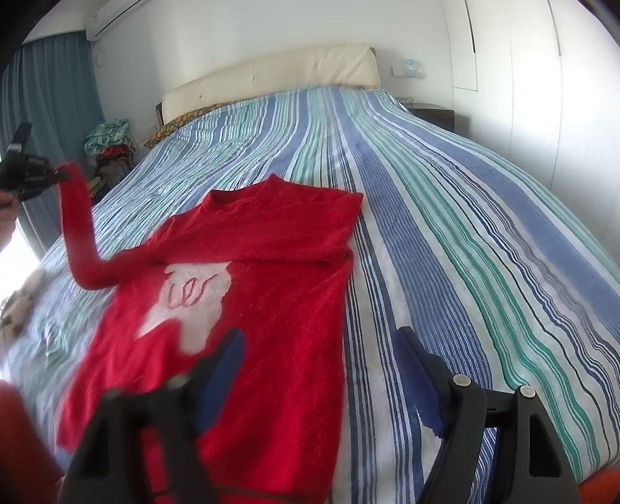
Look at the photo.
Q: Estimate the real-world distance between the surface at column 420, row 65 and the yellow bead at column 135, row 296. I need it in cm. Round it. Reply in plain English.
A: I can't answer that: there isn't a yellow bead in the photo.
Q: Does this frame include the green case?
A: no
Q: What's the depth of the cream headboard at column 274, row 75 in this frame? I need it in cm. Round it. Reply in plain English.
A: The estimated depth of the cream headboard at column 274, row 75 from the camera is 129 centimetres.
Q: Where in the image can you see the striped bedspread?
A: column 454, row 214
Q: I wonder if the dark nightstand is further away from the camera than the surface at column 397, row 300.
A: yes
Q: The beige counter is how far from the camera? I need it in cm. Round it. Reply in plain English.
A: I'd need a view that shows the beige counter, and this one doesn't.
